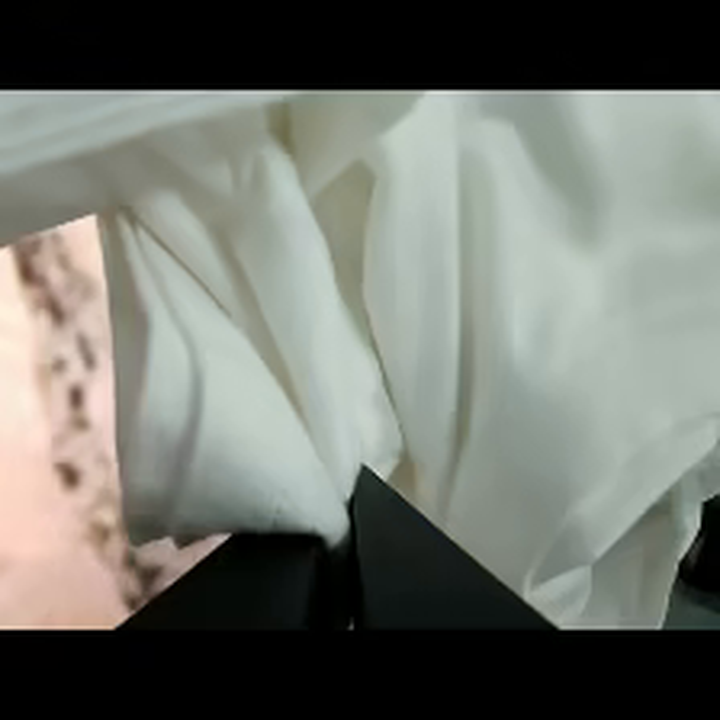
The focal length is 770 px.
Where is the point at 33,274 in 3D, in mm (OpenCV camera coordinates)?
(-82, -27, 209)

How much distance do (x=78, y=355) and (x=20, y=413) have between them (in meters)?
0.022

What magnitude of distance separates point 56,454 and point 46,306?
4.1 centimetres

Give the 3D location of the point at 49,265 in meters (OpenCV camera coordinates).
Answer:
(-0.078, -0.029, 0.211)

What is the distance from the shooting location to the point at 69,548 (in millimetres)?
217

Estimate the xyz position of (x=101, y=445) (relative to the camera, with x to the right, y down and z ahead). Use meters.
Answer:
(-0.067, 0.021, 0.221)

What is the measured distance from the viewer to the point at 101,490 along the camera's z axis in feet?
0.728

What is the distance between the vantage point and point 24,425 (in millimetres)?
209

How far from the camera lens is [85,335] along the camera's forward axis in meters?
0.217

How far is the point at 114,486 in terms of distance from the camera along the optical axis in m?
0.224

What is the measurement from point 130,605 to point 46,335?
83mm

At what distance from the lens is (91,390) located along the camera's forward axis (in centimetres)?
21.9

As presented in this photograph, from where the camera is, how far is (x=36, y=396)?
0.690ft

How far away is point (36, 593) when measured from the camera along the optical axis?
0.698 feet

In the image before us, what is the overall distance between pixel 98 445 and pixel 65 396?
0.017 meters

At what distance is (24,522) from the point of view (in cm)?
21.0

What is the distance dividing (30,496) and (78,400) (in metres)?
0.029
